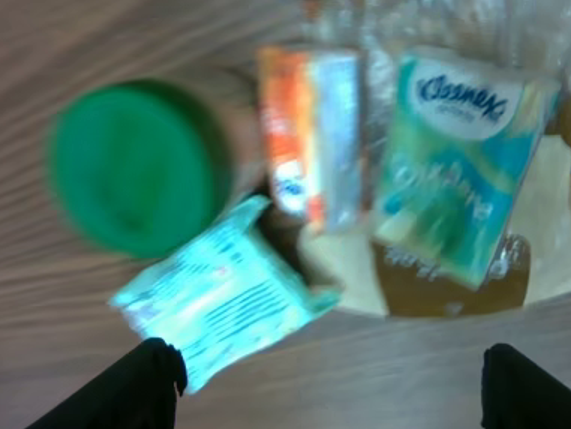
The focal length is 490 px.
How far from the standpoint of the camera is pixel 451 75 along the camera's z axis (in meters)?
0.15

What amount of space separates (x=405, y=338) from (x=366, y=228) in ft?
0.29

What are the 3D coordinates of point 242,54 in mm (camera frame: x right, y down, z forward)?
(-21, -79, 240)

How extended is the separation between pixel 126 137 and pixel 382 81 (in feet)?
0.32

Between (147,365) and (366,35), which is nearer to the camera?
(147,365)

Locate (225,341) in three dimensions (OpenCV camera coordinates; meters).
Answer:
(-0.031, 0.068, 0.271)

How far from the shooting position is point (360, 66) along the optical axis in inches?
7.33

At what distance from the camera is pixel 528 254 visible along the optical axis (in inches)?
7.28

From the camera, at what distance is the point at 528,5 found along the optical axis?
6.07 inches

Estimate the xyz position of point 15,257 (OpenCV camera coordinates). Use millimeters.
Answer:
(-171, 27, 331)

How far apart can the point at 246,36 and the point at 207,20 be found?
21mm

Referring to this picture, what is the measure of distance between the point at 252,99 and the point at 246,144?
34 millimetres

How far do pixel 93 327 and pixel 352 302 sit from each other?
17.9 cm

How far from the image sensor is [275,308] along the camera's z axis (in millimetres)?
245

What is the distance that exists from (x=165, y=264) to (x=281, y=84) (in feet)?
0.43

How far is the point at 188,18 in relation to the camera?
0.794ft

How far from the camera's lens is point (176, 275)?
270 mm

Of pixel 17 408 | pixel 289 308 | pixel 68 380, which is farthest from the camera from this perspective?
pixel 17 408

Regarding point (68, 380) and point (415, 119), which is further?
point (68, 380)

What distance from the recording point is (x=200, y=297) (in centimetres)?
27.4

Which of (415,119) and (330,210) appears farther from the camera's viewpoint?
(330,210)

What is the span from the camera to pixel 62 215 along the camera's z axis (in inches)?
12.14

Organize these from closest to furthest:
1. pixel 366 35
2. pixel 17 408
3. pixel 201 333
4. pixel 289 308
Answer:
pixel 366 35, pixel 289 308, pixel 201 333, pixel 17 408
